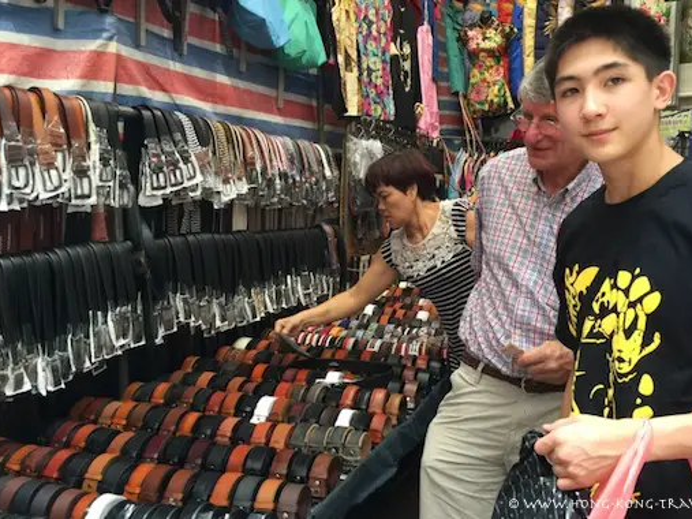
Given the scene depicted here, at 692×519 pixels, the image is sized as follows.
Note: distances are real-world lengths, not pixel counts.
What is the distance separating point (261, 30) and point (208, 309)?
118 centimetres

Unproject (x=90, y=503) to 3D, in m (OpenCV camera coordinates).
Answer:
(-0.54, 0.52, 1.40)

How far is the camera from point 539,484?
932mm

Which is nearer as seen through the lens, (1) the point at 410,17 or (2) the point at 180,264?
(2) the point at 180,264

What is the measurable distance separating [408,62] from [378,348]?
2403 millimetres

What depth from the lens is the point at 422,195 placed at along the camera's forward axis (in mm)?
2314

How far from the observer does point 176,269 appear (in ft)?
6.96

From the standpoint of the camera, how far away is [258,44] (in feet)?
8.89

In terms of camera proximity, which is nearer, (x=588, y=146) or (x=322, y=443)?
(x=588, y=146)

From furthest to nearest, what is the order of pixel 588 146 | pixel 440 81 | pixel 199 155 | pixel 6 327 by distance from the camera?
1. pixel 440 81
2. pixel 199 155
3. pixel 6 327
4. pixel 588 146

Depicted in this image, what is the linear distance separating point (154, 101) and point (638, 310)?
6.66 ft

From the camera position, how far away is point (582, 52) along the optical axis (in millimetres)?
900

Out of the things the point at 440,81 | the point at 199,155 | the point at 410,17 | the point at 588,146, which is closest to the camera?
the point at 588,146

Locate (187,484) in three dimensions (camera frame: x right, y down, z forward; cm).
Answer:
(-37, 53, 153)

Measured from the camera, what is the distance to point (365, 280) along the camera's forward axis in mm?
2336

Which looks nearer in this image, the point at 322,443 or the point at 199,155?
the point at 322,443

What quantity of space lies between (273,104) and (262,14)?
2.13ft

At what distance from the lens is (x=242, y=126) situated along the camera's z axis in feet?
8.85

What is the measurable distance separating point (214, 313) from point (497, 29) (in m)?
3.90

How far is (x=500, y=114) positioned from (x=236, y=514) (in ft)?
15.3

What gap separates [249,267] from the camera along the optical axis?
244 centimetres

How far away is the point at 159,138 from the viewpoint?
2013 millimetres

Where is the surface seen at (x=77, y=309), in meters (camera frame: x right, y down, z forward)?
(-0.72, 0.13, 1.75)
